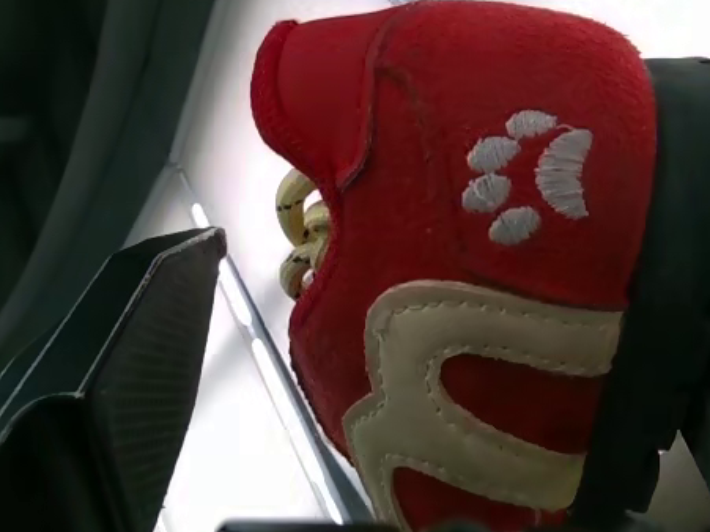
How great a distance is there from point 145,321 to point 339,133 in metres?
0.035

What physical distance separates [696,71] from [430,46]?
0.035m

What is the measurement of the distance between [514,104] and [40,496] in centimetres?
6.8

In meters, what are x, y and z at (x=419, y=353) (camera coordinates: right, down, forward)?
(0.008, 0.011, 0.081)

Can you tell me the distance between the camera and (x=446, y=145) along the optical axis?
3.00 inches

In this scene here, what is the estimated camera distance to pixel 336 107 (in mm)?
84

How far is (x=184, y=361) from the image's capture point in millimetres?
90

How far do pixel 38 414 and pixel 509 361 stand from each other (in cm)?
5.3

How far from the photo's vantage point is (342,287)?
8.6 cm

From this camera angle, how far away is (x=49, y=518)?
6.6 centimetres

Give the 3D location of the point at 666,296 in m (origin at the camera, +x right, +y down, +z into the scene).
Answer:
(0.039, 0.004, 0.074)

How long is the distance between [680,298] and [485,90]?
0.036 m

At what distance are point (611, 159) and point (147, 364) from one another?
6.1 cm

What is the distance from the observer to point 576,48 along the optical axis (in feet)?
0.243

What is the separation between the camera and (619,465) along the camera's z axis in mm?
83

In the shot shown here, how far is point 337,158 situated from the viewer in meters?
0.084

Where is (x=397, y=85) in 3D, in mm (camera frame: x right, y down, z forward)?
(6, -24, 79)

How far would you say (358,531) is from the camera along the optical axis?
0.054 meters
